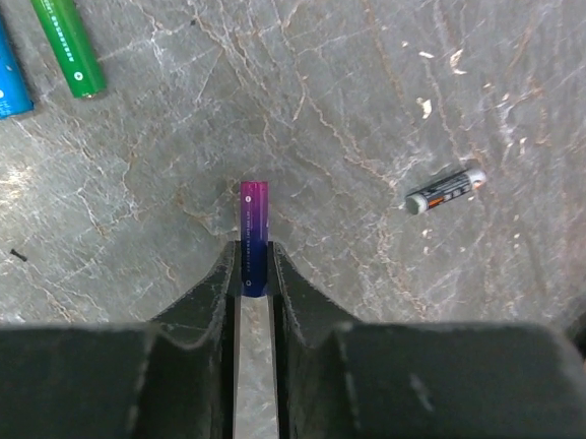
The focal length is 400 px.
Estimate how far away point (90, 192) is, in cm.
13.2
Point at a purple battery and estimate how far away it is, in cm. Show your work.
Position in the image: (253, 190)
Edges: (254, 182), (254, 297)
Span in the image = 297 − 182 = 115 px
Physical span ≈ 4.3 cm
Distance from the camera = focal length × physical span ÷ span in the image = 400 × 4.3 ÷ 115 = 15.0 cm
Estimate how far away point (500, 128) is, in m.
0.202
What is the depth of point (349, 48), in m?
0.153
